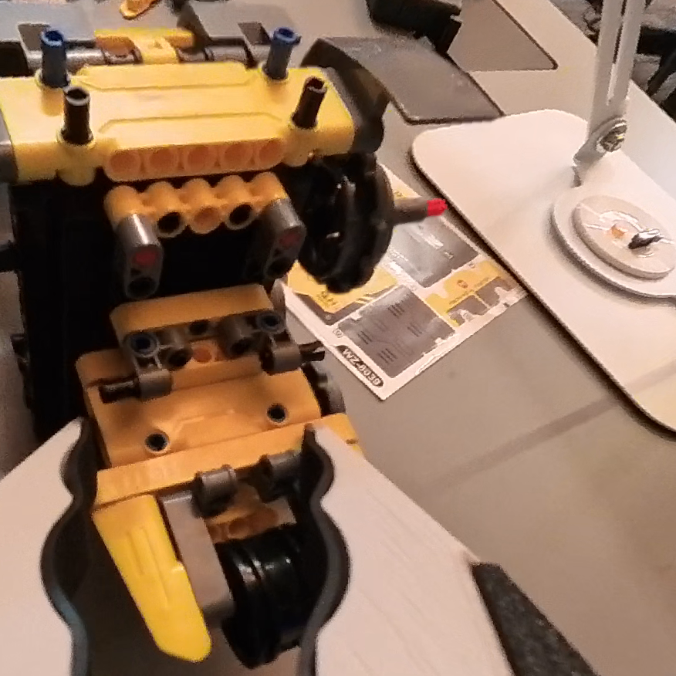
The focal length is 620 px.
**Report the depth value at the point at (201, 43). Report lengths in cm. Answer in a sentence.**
I'd say 15.5 centimeters.

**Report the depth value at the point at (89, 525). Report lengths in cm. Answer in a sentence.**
I'd say 18.5 centimeters.

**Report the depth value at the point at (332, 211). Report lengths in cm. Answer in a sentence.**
I'd say 15.3 centimeters.

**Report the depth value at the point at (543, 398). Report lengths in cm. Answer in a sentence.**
I'd say 31.5 centimeters.

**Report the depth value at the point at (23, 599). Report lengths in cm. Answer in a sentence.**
I'd say 7.2 centimeters.

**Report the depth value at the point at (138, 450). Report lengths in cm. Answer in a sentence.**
I'd say 12.8 centimeters.

